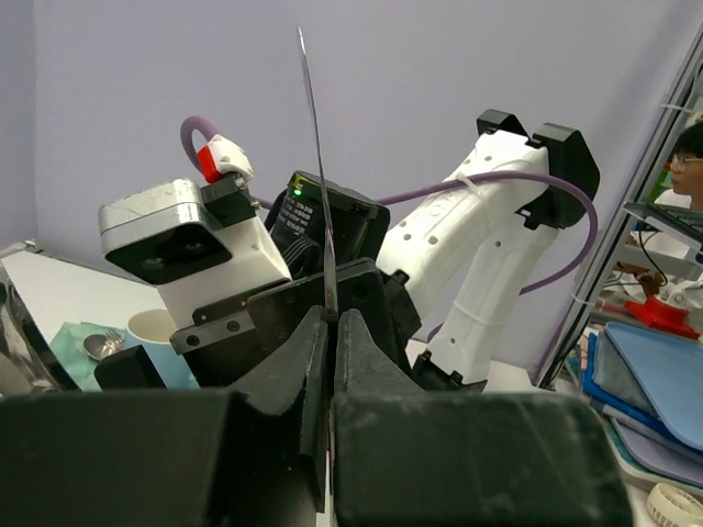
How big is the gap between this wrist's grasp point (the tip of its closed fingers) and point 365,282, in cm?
4.1

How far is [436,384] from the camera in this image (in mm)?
490

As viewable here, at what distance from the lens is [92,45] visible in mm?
711

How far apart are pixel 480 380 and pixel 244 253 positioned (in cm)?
37.6

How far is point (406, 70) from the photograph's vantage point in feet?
2.232

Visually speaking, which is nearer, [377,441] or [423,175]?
[377,441]

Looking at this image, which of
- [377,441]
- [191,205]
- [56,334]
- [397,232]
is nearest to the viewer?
[377,441]

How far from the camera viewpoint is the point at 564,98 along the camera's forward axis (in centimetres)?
67.4

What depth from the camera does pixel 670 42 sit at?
2.082 ft

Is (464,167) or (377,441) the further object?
(464,167)

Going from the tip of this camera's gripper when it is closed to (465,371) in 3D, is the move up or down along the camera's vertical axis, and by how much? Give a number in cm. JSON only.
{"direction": "down", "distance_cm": 9.6}

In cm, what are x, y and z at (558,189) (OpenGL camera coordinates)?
(18.5, 7.3, -38.7)

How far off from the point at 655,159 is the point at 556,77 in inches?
8.11

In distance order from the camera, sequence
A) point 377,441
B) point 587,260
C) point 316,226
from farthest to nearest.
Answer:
point 587,260 > point 316,226 > point 377,441

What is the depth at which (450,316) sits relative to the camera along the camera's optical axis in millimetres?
489

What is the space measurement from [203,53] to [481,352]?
2.078 ft

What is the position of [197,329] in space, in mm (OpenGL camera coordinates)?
(-75, -29, -204)

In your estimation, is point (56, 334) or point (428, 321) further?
point (428, 321)

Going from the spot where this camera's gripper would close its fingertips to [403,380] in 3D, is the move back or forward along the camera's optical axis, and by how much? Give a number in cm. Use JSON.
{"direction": "back", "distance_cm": 6.5}

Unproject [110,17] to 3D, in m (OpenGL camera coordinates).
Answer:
(-0.398, 0.412, -0.693)

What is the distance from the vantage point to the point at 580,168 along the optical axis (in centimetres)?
38.4

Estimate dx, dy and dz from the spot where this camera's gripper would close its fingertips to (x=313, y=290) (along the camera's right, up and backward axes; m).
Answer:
(-0.013, 0.007, -0.046)

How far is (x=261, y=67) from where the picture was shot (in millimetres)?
698

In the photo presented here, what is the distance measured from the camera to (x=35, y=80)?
736mm

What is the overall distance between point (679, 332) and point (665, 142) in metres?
0.819

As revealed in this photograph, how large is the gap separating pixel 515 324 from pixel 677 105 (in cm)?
43.9

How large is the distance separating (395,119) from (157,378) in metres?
0.614
